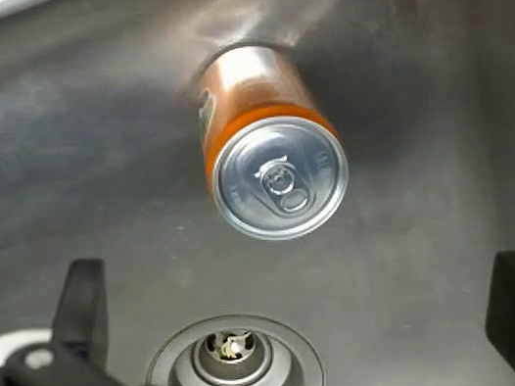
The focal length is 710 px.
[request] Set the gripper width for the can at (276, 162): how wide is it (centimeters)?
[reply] Just about 5.0 cm.
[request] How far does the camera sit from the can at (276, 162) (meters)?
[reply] Its depth is about 0.280 m.
